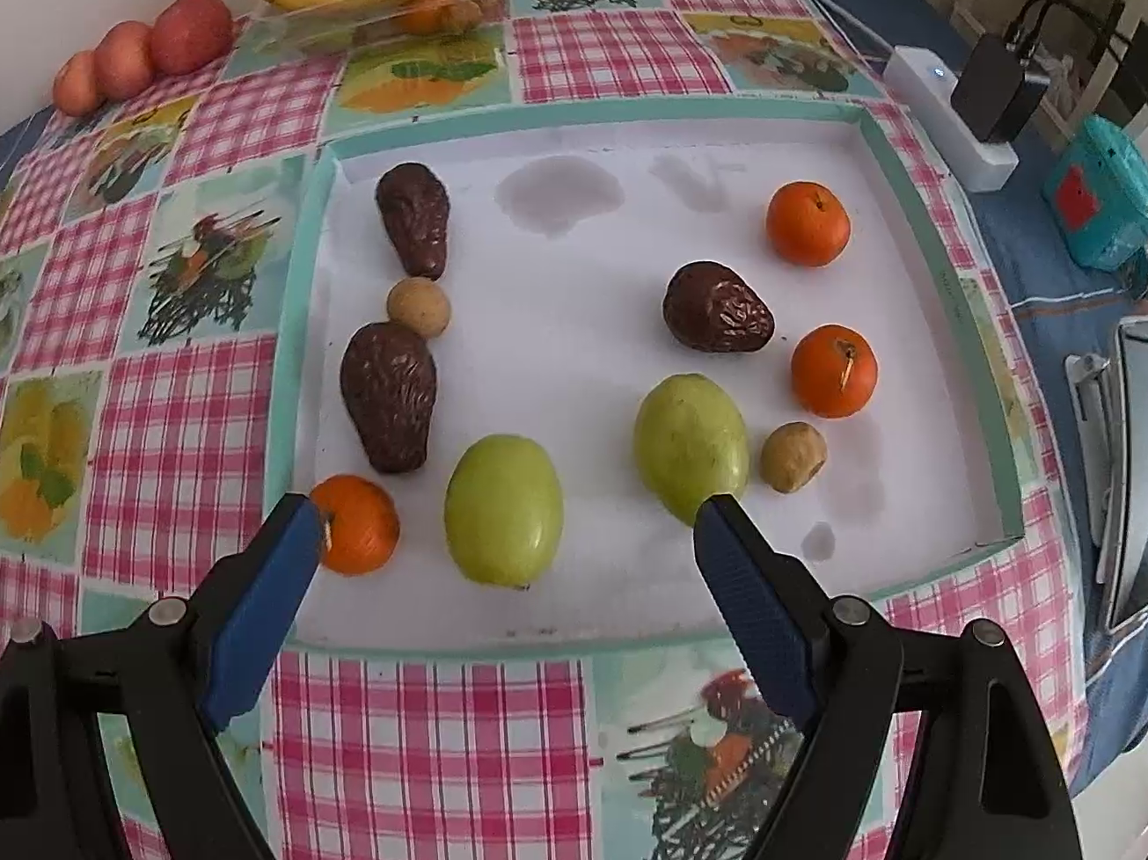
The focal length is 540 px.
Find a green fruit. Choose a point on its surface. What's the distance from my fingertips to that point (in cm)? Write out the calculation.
Where the fingertips would meet: pixel (508, 505), depth ≈ 12.9 cm
Green fruit: pixel (504, 507), depth ≈ 16.3 cm
Forward = object depth - fingertip depth = 16.3 - 12.9 = 3.4 cm
Right of the fingertips ≈ -0.1 cm
Down from the fingertips ≈ 1.0 cm
Total distance = √(forward² + right² + down²) = √(3.4² + (-0.1)² + 1.0²) = 3.5 cm
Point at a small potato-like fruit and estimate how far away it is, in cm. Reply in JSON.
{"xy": [793, 456], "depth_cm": 17.0}
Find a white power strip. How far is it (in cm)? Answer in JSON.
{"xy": [919, 79], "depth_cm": 24.8}
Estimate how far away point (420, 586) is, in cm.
18.7
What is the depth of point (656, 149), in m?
0.258
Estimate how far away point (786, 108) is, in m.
0.234
